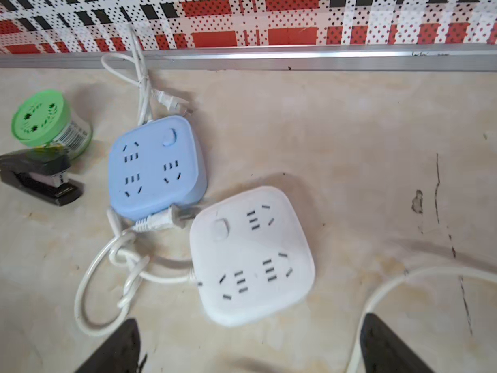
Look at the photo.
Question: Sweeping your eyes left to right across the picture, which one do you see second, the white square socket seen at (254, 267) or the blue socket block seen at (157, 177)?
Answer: the white square socket

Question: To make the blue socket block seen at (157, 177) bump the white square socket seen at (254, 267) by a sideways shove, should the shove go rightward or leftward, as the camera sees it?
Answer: rightward

